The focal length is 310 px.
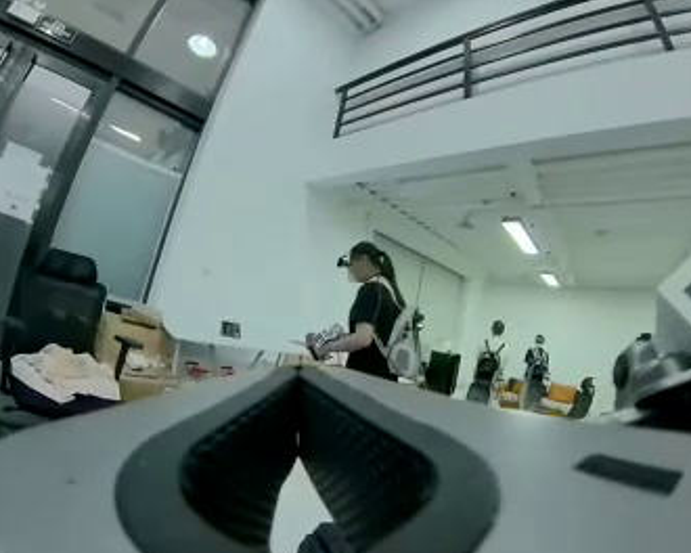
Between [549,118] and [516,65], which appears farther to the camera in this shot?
[516,65]

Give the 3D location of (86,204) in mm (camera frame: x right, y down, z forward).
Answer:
(-2104, -519, 2026)

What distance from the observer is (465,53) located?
2288mm

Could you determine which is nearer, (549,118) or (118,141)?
(549,118)

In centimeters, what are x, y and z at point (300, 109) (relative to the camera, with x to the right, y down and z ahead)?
(-45.7, -178.7, 306.2)

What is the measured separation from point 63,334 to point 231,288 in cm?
149.6

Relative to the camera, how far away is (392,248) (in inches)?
183.63

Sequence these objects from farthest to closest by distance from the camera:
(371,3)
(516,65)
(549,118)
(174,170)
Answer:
(371,3) > (174,170) > (516,65) > (549,118)

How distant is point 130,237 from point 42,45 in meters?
1.88

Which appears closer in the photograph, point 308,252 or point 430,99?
point 430,99

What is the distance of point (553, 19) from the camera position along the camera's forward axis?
181.0 centimetres

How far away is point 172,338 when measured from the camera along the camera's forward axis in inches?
79.15

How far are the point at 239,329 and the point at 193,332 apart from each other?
15.18 inches

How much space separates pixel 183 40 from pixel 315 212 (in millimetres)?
2296

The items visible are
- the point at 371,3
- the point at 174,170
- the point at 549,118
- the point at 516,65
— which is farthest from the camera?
the point at 371,3

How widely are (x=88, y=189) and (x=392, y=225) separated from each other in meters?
3.67

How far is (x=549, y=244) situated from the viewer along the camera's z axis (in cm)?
417.6

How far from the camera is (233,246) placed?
9.000ft

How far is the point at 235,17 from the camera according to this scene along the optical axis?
2654 millimetres

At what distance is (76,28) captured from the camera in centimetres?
153.7

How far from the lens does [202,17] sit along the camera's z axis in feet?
7.81

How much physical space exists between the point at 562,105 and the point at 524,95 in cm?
27.7

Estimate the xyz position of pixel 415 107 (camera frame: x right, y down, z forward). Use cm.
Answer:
(69.7, -154.6, 268.1)
